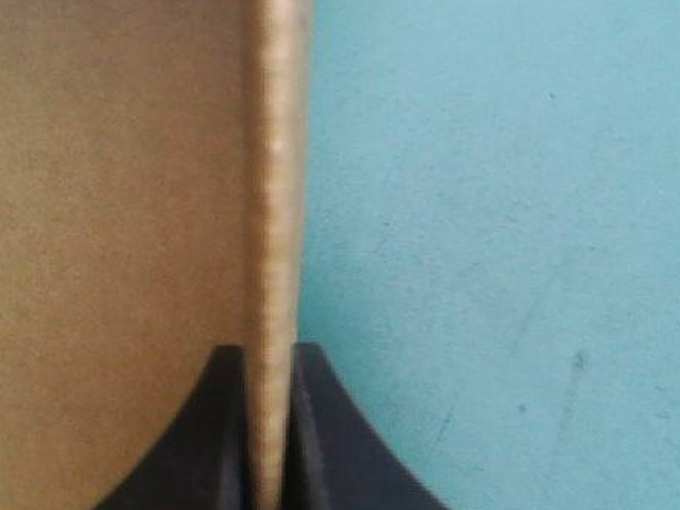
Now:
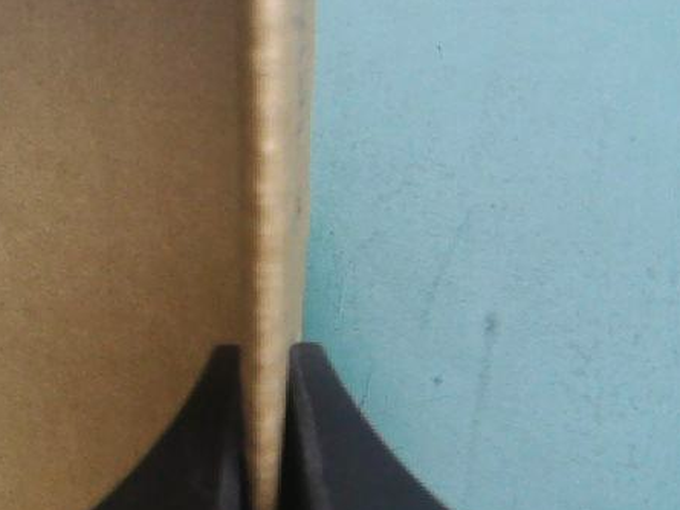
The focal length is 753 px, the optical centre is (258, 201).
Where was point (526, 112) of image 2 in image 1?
[632, 163]
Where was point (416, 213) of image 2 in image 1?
[515, 247]
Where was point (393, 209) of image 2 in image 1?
[493, 242]
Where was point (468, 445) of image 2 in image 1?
[547, 471]
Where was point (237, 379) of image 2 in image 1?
on the gripper
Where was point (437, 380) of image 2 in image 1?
[522, 409]
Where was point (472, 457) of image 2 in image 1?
[551, 483]
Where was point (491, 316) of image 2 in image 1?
[581, 353]
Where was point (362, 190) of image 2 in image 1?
[466, 221]
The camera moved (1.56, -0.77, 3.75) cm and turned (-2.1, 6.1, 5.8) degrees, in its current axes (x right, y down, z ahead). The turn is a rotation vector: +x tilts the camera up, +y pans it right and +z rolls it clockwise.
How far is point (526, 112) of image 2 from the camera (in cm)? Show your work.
Match in image 1: (632, 163)
Lens distortion: small
With the camera's turn undone = (632, 163) rotated by (2.1, -6.1, -5.8) degrees = (531, 105)
Shift in y = 105 - 112 = -7 px, too small to triangulate
Estimated depth ≈ 39.3 cm
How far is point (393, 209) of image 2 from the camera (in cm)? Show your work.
Match in image 1: (493, 242)
Lens distortion: small
With the camera's turn undone = (493, 242) rotated by (2.1, -6.1, -5.8) degrees = (409, 194)
Shift in x = 409 - 393 = 16 px
Pixels from centre = 409 - 258 = 151 px
Depth = (focal length * move right - pixels from centre * move ahead) / shift = (753 * 1.56 - 151 * 3.75) / 16 = (1174.68 - 566.25) / 16 = 608.43 / 16 = 38.0 cm
